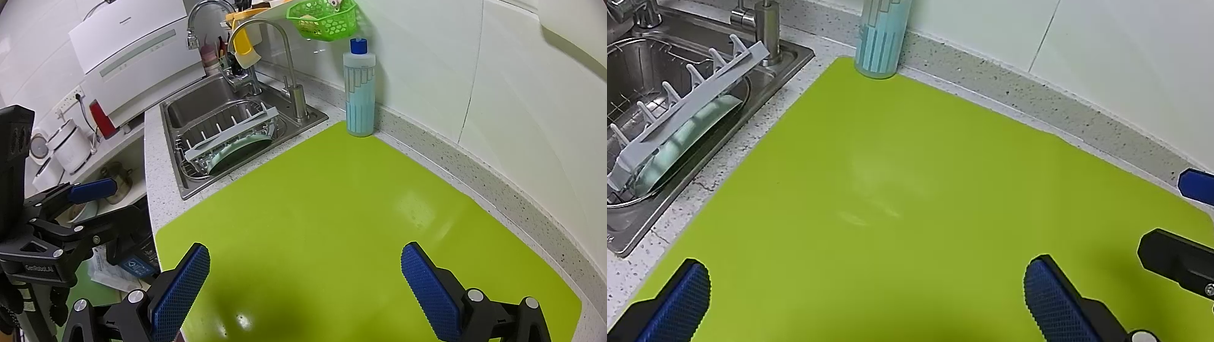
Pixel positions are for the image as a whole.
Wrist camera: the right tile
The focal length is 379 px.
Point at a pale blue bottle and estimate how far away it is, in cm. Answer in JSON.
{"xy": [886, 10], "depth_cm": 45.5}
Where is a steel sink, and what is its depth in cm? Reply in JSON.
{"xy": [618, 101], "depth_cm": 56.4}
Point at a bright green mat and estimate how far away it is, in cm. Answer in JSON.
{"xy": [926, 188], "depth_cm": 41.2}
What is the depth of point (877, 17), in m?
0.466
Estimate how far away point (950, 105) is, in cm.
51.5
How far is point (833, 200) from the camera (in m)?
0.384
